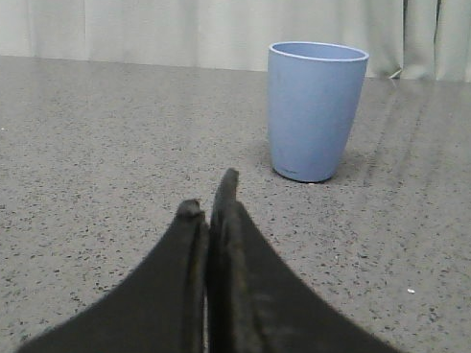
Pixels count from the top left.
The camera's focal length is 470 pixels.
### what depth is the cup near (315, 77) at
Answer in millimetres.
345 millimetres

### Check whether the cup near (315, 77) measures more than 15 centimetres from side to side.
No

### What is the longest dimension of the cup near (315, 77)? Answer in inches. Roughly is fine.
5 inches

